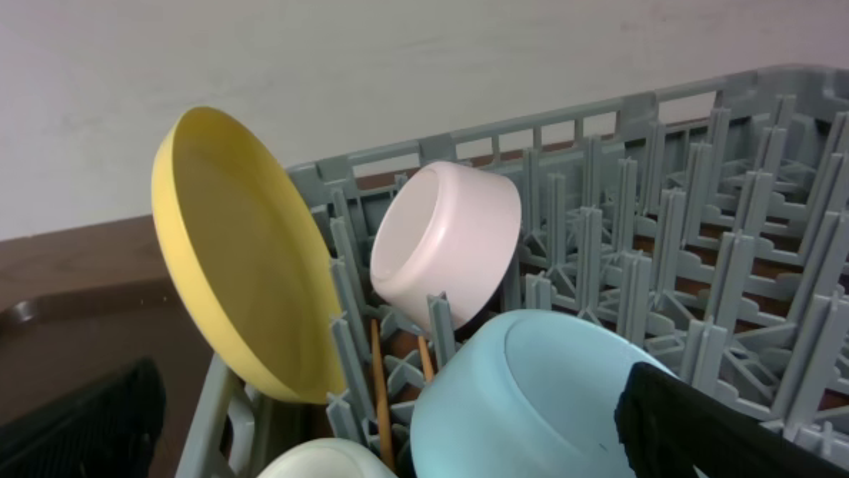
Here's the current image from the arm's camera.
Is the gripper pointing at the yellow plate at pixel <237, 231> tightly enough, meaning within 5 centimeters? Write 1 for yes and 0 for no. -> 0
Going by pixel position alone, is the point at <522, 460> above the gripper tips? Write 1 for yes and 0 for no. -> 0.
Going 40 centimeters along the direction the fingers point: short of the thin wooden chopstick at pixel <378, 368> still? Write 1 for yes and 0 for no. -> 0
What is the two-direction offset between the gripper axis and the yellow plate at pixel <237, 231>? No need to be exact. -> It's 9 centimeters left and 4 centimeters down.
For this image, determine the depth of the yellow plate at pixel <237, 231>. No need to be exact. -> That's 27 centimeters.
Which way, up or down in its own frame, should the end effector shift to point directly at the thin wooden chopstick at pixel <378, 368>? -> Go down.
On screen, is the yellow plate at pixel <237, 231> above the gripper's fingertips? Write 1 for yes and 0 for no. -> 1.
